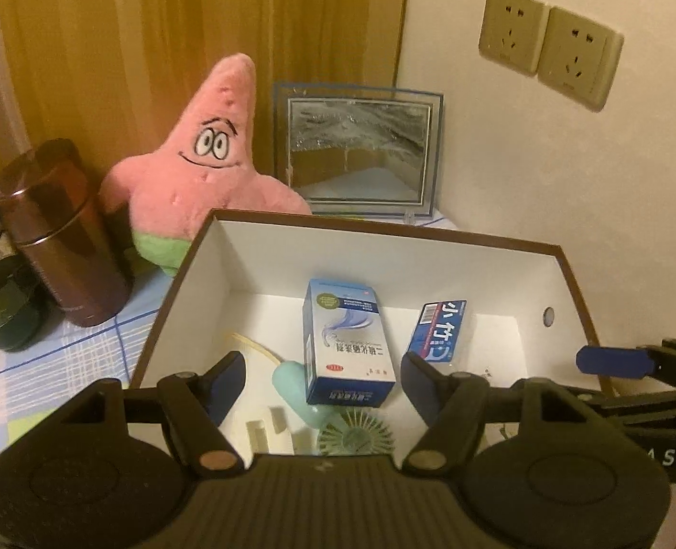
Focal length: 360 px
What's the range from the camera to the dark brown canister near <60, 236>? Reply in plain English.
About 264 mm from the camera.

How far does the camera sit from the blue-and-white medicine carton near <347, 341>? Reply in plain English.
The blue-and-white medicine carton near <347, 341> sits about 286 mm away.

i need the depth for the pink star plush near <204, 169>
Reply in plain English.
Estimated at 317 mm.

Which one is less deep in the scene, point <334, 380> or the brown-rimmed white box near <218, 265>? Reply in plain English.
The closer one is point <334, 380>.

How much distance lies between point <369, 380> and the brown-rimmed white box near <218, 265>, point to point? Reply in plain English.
178 mm or so.

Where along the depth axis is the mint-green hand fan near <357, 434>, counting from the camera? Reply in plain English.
It's about 260 mm away.

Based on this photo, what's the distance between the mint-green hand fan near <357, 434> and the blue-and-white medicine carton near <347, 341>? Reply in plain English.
That's roughly 76 mm.

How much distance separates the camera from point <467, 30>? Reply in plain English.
The depth is 343 mm.

